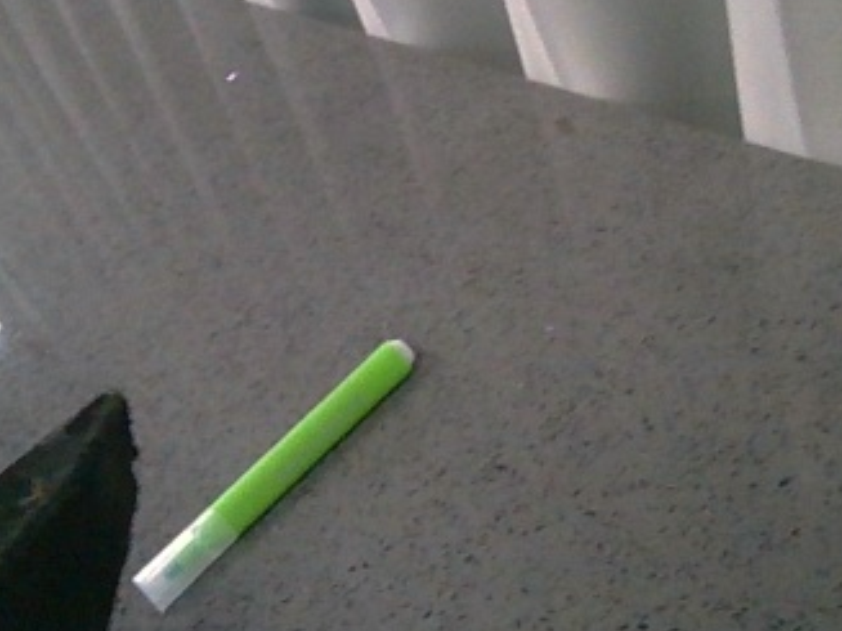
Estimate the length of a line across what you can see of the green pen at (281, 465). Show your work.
Real span ≈ 13.5 cm
Endpoints: (148, 594), (405, 346)
Span in the image = √((405 − 148)² + (594 − 346)²) = 357 px
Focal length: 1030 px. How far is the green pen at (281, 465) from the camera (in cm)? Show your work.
Depth = focal length × real span / span in the image = 1030 × 13.5 / 357 = 38.9 cm
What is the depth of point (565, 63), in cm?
54.7
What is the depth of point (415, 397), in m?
0.41
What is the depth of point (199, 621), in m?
0.35
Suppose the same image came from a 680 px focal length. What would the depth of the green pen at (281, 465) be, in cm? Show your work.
Depth = focal length × real span / span in the image = 680 × 13.5 / 357 = 25.7 cm
